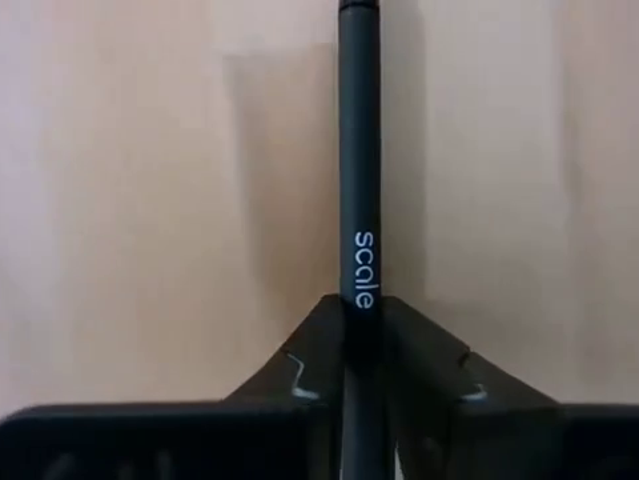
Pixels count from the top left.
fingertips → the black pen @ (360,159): 1.6 in
